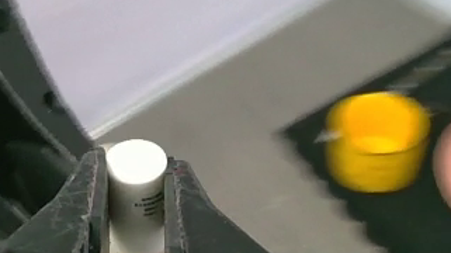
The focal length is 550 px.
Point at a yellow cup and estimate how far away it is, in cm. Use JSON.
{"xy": [381, 128], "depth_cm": 63.6}
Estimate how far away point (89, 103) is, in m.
0.857
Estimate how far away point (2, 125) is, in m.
0.187
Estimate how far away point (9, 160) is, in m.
0.186
